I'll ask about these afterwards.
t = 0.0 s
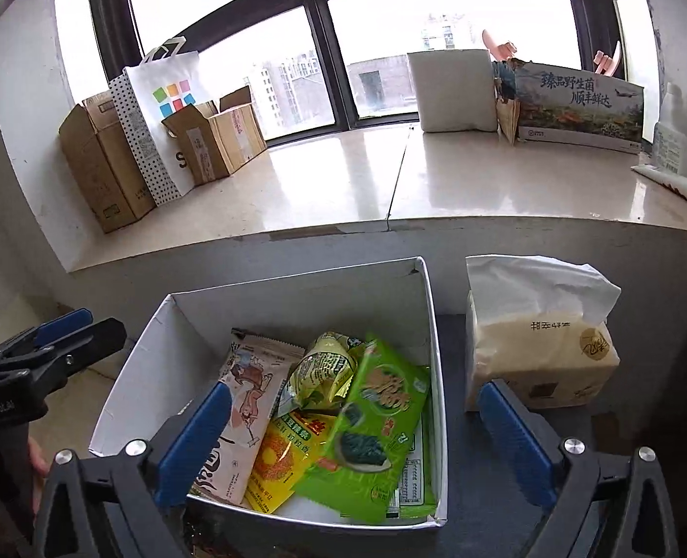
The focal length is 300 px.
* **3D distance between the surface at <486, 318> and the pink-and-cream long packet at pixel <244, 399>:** 23 centimetres
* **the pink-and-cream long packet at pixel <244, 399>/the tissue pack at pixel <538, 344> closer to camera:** the tissue pack
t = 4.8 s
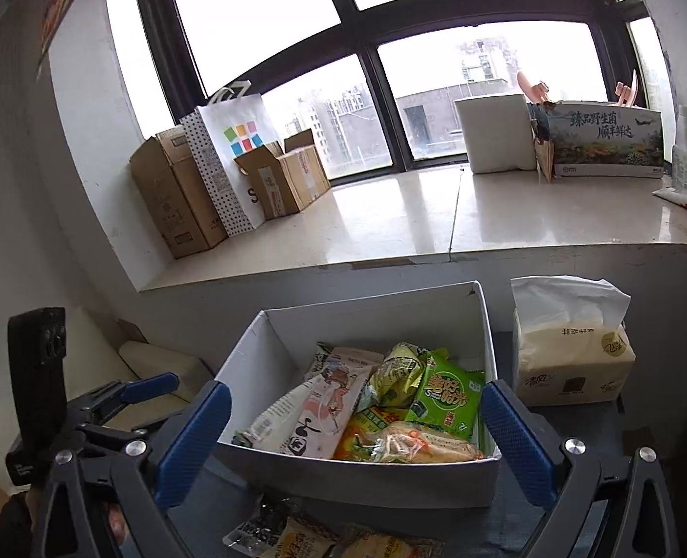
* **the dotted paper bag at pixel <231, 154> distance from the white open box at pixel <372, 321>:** 67 centimetres
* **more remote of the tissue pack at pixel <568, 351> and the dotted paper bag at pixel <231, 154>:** the dotted paper bag
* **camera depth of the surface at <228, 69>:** 88 centimetres
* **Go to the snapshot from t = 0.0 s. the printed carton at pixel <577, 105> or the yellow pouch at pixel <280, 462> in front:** the yellow pouch
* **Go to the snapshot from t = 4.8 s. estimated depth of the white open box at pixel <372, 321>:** 37 centimetres
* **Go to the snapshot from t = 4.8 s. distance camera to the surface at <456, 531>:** 19 centimetres
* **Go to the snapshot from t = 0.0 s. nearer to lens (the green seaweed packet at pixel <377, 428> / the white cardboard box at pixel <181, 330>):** the green seaweed packet
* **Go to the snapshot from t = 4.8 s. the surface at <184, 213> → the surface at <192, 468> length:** 87 centimetres
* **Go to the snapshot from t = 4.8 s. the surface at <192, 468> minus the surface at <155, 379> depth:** -16 centimetres
